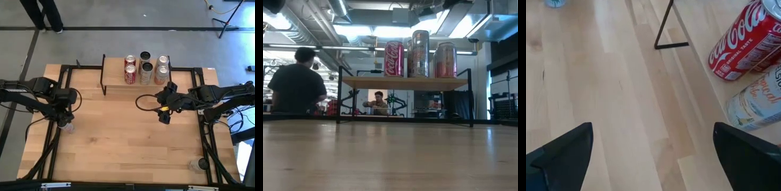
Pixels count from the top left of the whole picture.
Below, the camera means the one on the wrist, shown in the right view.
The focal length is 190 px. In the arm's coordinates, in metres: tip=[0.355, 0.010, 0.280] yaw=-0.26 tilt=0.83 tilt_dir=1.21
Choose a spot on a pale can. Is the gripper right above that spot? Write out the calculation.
Pale can: pixel (778, 93)
Going straight down, the gripper lands at: (624, 179)
Gap right in the image ≈ 0.148 m
Gap up in the image ≈ 0.067 m
Image right, in the arm's axes = (cos(yaw), sin(yaw)) = (cos(-0.26), sin(-0.26)) = (0.966, -0.257)
Image up, in the arm's axes = (-sin(yaw), cos(yaw)) = (0.257, 0.966)
Move = gap right × image right + gap up × image up = 0.148 × (0.966, -0.257) + 0.067 × (0.257, 0.966) = (0.160, 0.027) m
Target = tip + move = (0.355, 0.010) + (0.160, 0.027) = (0.515, 0.037) m
Length of the move = √(0.160² + 0.027²) = 0.162 m
Lined up (within 0.02 m)? 0.162 ≥ 0.02, so no
